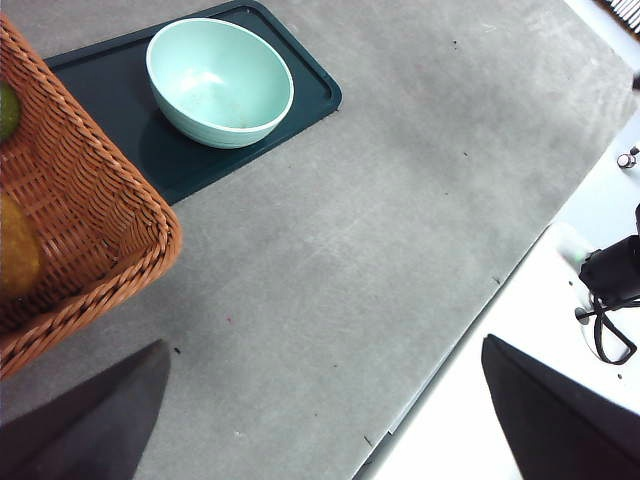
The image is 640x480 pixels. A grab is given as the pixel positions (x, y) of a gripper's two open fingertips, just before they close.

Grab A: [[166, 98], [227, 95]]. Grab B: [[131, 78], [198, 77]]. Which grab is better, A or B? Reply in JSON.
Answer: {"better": "B", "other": "too_narrow"}

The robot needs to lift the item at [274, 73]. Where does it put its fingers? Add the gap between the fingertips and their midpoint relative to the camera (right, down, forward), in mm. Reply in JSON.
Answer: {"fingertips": [[200, 115], [204, 171]], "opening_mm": 57, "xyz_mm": [-104, -82, 379]}

